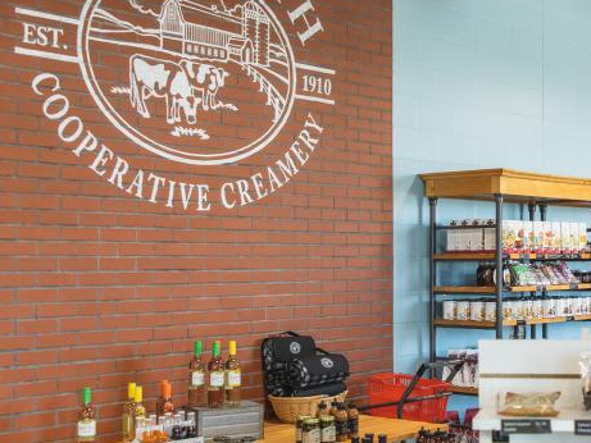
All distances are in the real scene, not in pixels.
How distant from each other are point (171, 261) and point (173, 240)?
0.38 ft

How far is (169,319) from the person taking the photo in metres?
5.31

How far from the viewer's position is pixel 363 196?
20.8 feet

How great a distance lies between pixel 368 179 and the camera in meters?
6.37

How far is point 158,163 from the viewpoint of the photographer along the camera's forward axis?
17.3 ft

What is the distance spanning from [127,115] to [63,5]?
60 centimetres

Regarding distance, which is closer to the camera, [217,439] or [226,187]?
[217,439]

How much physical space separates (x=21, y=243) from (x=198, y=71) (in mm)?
1338

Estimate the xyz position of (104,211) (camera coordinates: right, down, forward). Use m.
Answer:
(-0.92, -0.05, 5.06)

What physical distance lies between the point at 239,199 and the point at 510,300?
2.14m

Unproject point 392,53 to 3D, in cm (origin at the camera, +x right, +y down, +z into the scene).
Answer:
(65, -111, 656)

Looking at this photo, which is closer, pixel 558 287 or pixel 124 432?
pixel 124 432

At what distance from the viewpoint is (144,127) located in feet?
17.1

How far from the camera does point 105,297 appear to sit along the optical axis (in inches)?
199

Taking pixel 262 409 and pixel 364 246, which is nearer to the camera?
pixel 262 409

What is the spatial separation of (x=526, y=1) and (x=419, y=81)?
144 cm

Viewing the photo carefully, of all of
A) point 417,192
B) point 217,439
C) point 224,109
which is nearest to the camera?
point 217,439

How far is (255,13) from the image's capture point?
569 cm

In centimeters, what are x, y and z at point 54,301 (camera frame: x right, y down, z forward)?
(-112, 38, 487)

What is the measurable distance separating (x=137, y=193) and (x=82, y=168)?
1.07 feet

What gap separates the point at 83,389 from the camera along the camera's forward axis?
4602 mm

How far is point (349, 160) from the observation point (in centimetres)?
623

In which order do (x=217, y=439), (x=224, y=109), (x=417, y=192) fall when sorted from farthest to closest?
(x=417, y=192) → (x=224, y=109) → (x=217, y=439)
